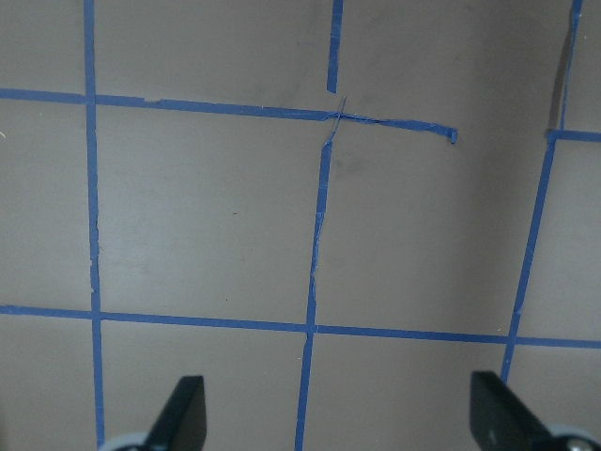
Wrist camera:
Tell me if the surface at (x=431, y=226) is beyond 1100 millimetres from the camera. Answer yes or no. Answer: no
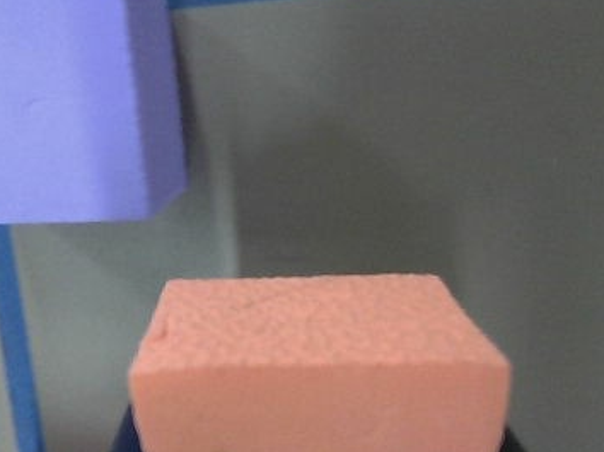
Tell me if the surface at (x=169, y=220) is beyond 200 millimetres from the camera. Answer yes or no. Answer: yes
